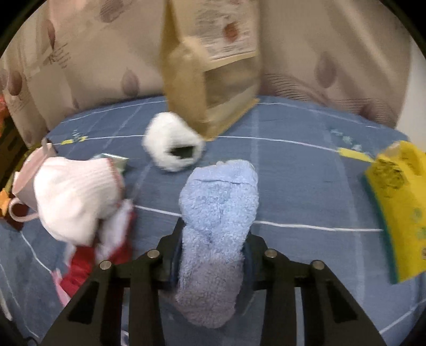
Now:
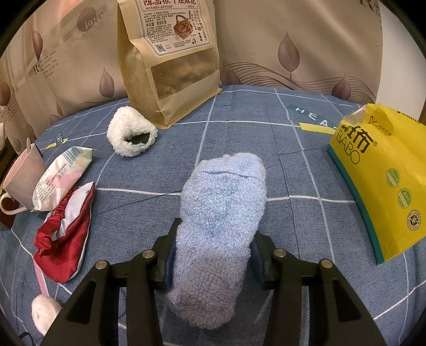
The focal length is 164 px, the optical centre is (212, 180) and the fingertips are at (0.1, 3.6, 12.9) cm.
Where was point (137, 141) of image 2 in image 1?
[182, 154]
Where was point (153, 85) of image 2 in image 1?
[203, 93]
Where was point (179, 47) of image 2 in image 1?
[227, 52]
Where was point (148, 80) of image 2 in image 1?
[196, 86]
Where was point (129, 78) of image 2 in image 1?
[171, 79]
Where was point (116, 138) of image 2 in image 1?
[160, 150]
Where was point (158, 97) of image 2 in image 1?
[206, 106]
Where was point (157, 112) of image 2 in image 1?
[201, 122]
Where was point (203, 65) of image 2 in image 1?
[247, 74]
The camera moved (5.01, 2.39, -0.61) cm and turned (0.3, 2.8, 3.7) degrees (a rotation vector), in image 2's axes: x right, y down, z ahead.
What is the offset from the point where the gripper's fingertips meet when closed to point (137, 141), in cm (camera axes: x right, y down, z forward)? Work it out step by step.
In image 1: (182, 154)
Lens distortion: too large to triangulate
Depth by eye: about 18.6 cm
Right of the camera: about -9.3 cm
Down from the camera: about -4.8 cm
Offset = (right, down, depth) - fingertips = (-9.3, -4.8, 18.6) - (0.1, 3.6, 12.9) = (-9.4, -8.4, 5.7) cm
If I closed now, would that point be between the fingertips? no
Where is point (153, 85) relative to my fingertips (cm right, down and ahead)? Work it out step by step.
In image 1: (203, 93)
Lens distortion: too large to triangulate
Depth by eye: about 17.5 cm
Right of the camera: about -7.5 cm
Down from the camera: about -12.1 cm
Offset = (right, down, depth) - fingertips = (-7.5, -12.1, 17.5) - (0.1, 3.6, 12.9) = (-7.6, -15.7, 4.6) cm
If I closed now, would that point be between the fingertips? no
